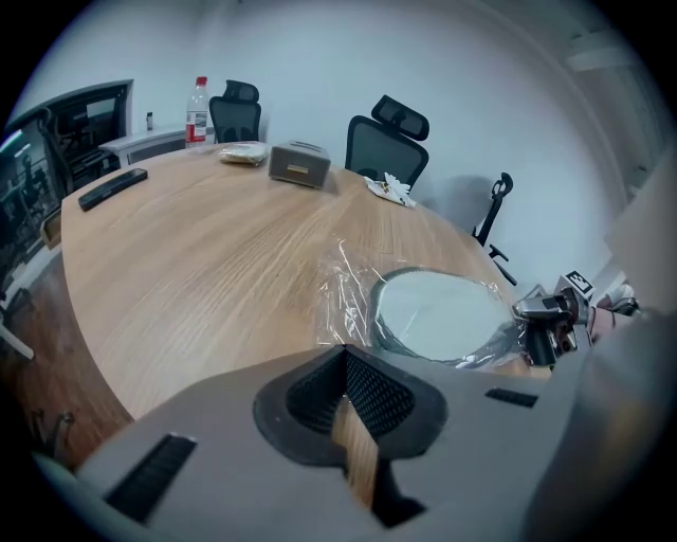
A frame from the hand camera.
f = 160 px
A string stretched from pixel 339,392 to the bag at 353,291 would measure 4 inches.
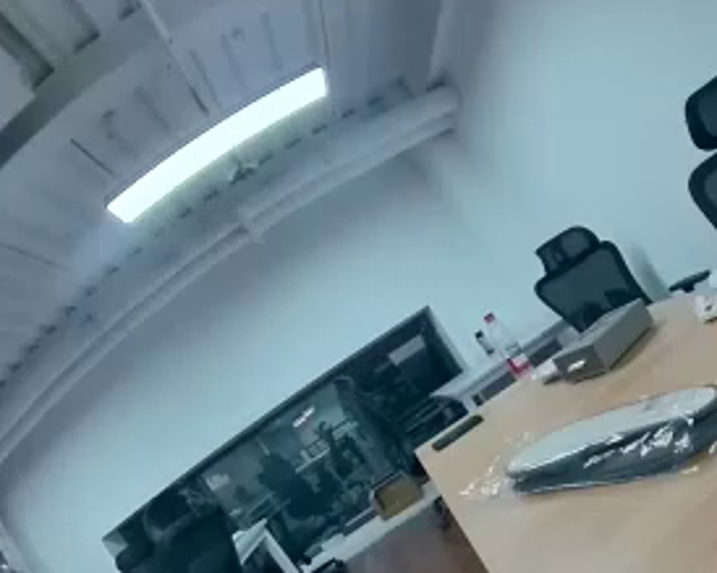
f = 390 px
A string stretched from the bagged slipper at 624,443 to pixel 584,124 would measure 79 inches.
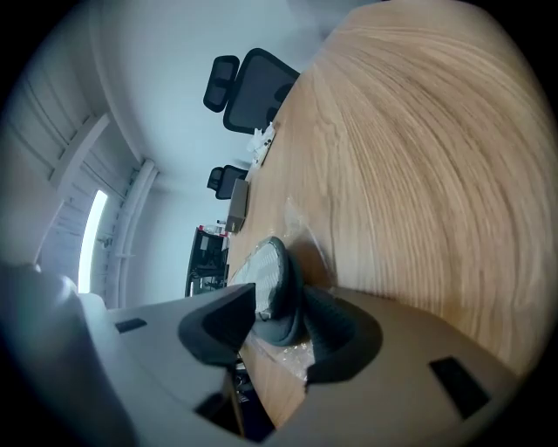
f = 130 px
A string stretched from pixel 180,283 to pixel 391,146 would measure 125 inches.
